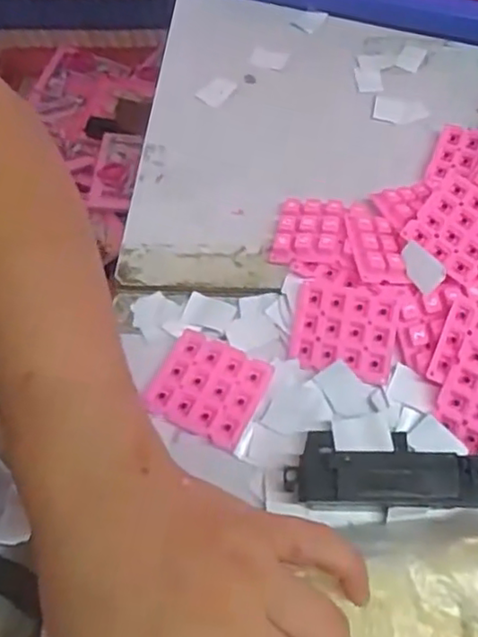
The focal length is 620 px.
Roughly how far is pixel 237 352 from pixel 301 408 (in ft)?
0.163

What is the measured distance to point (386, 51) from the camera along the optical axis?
0.471 metres

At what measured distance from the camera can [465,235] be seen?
14.28 inches

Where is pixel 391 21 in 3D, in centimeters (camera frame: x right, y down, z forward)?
(12.8, -25.0, 48.0)

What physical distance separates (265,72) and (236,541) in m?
0.345

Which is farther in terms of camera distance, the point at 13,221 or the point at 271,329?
the point at 271,329

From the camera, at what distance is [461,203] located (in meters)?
0.367

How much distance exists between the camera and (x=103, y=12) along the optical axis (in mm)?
1223

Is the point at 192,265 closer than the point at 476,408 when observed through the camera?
No

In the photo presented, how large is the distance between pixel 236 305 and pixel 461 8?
302mm

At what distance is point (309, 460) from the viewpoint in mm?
336

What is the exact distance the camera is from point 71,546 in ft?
0.897

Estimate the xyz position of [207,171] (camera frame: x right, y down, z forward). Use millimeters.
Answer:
(-22, -106, 442)

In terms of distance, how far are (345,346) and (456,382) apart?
6.6 centimetres

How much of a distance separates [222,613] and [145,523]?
44 mm

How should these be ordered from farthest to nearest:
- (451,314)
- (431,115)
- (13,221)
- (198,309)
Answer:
1. (431,115)
2. (198,309)
3. (451,314)
4. (13,221)

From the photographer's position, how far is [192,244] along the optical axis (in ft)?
1.338

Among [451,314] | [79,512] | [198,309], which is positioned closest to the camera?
[79,512]

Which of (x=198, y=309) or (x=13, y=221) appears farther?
(x=198, y=309)

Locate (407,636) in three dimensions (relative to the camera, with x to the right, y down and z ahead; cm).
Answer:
(7.7, 13.8, 30.0)

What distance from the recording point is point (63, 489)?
27.8cm

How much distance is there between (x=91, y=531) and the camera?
0.891 ft

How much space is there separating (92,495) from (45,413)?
0.129 ft
